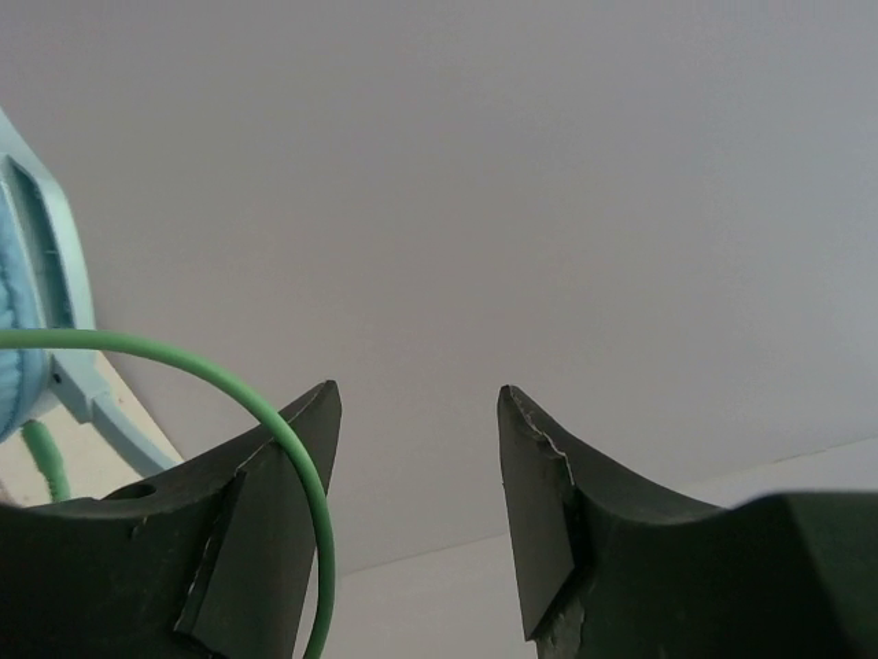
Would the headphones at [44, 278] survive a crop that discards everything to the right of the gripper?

Yes.

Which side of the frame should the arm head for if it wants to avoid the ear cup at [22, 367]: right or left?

Right.

